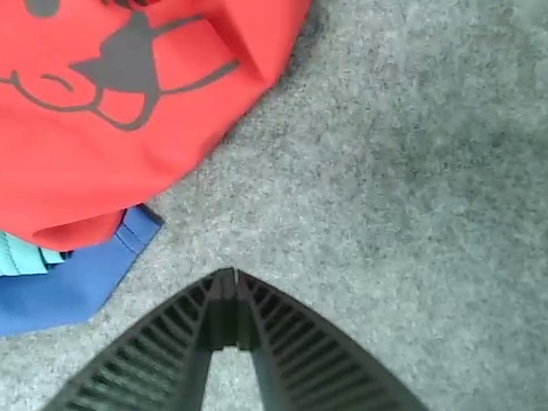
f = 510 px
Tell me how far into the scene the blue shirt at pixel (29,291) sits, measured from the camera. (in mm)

230 mm

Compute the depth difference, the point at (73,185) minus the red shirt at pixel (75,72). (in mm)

30 mm

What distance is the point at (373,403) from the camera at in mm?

82 mm

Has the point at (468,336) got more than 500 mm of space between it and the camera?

No

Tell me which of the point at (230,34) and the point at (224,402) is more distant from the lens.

The point at (224,402)

